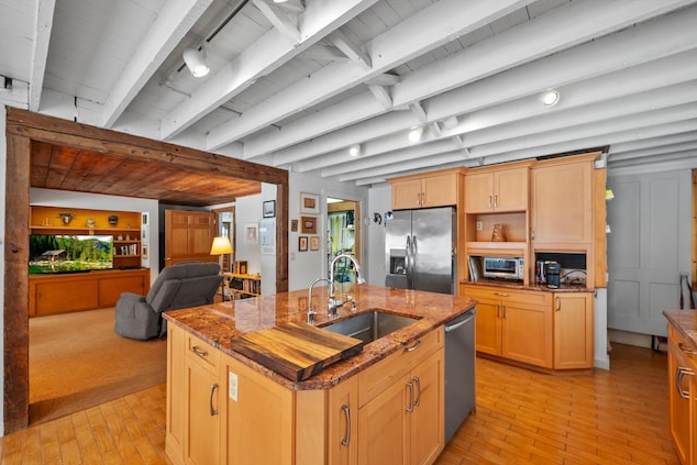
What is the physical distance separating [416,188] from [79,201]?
657cm

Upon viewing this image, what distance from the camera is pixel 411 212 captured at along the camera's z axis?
4172 mm

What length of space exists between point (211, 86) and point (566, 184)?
357 centimetres

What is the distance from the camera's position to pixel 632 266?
13.3 feet

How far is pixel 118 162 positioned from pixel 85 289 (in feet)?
12.1

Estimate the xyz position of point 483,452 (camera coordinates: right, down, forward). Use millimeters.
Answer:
(877, 1430, 2016)

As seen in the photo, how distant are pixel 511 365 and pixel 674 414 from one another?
59.3 inches

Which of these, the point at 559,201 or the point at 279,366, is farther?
the point at 559,201

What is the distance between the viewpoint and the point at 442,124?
2.88 meters

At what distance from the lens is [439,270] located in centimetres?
390

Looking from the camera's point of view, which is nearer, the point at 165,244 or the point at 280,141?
the point at 280,141

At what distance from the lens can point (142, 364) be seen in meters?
3.42

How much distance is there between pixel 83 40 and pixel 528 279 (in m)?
4.25

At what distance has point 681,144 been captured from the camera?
319 centimetres

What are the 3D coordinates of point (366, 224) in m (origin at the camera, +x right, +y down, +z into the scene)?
(0.35, -0.15, 5.87)

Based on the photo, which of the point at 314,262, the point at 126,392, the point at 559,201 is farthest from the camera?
the point at 314,262

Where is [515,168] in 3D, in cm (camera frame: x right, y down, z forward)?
(192, -73, 357)

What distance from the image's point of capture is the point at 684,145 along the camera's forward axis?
10.5 feet

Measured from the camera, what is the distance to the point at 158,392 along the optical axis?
2829 mm

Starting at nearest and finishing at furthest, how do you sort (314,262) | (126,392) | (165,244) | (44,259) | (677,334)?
(677,334) < (126,392) < (314,262) < (44,259) < (165,244)

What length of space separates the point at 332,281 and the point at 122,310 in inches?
153

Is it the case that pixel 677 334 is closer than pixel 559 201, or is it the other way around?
pixel 677 334

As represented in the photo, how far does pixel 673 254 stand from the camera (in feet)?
12.5
